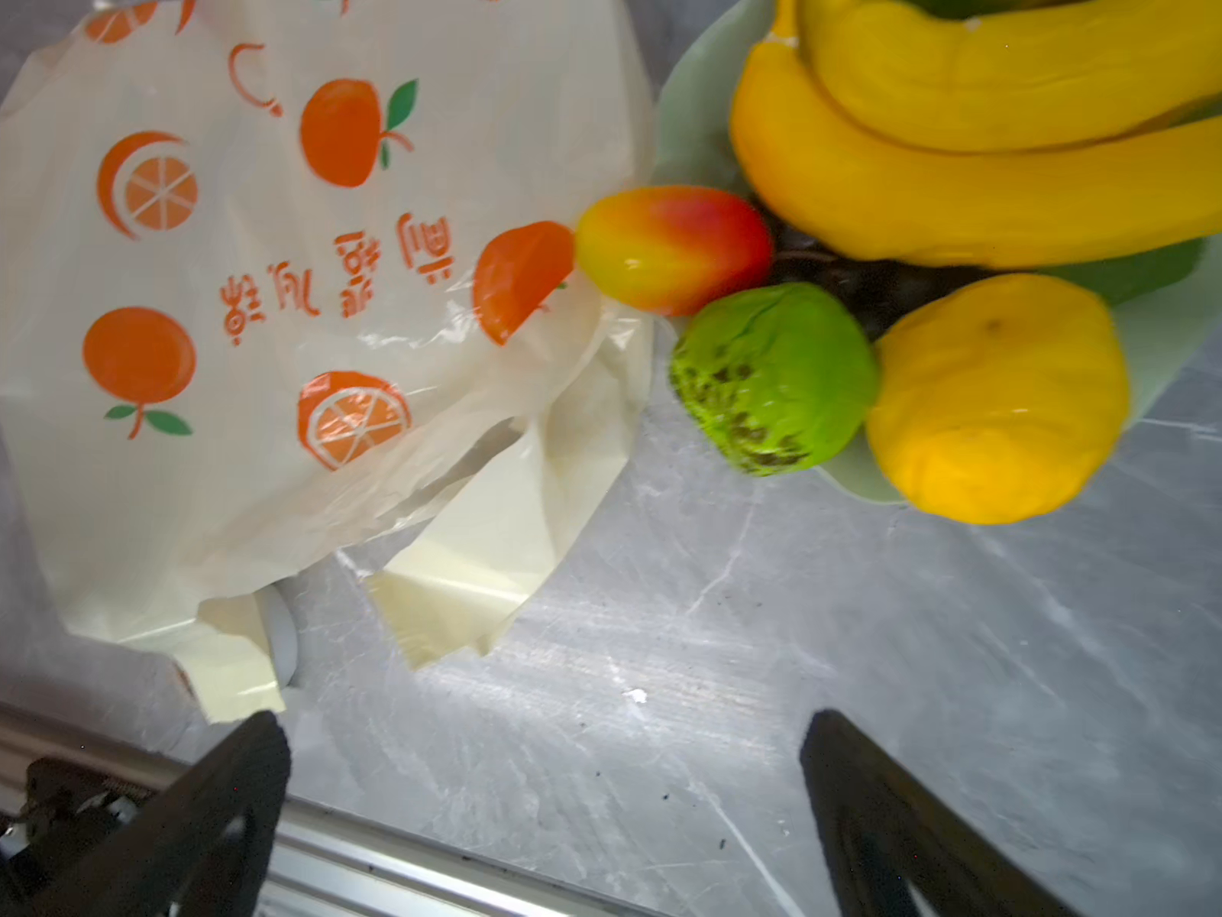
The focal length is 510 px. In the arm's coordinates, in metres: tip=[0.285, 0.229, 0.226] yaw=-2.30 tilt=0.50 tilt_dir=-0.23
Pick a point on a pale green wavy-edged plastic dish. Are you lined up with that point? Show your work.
Pale green wavy-edged plastic dish: at (689, 127)
Where the gripper would land: (650, 532)
Gap right in the picture ≈ 0.020 m
Gap up in the picture ≈ 0.187 m
Picture right, in the arm's axes = (cos(yaw), sin(yaw)) = (cos(-2.30), sin(-2.30)) = (-0.666, -0.746)
Picture up, in the arm's axes = (-sin(yaw), cos(yaw)) = (0.746, -0.666)
Move = gap right × picture right + gap up × picture up = 0.020 × (-0.666, -0.746) + 0.187 × (0.746, -0.666) = (0.126, -0.139) m
Goal = tip + move = (0.285, 0.229) + (0.126, -0.139) = (0.411, 0.090) m
Length of the move = √(0.126² + (-0.139)²) = 0.188 m
Lined up (within 0.02 m)? 0.188 ≥ 0.02, so no
